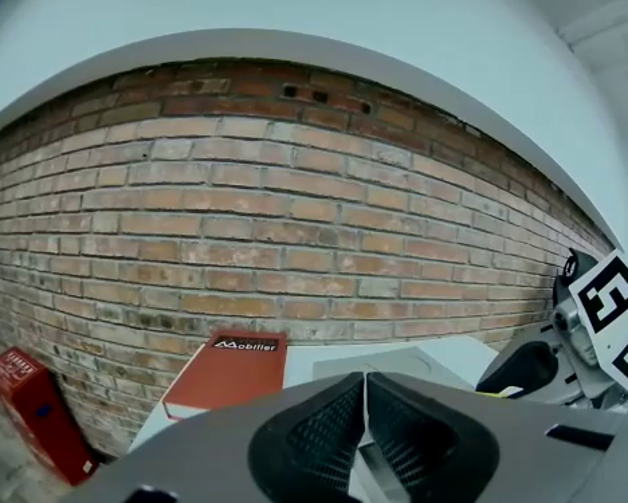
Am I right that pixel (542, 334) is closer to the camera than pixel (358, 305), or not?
Yes
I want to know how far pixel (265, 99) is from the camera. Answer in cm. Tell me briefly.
Depth: 44.0 centimeters.
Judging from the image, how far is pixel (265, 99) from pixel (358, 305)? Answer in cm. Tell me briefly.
I get 54.9 centimeters.
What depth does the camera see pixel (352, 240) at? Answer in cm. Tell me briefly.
It's about 47.3 centimeters away.
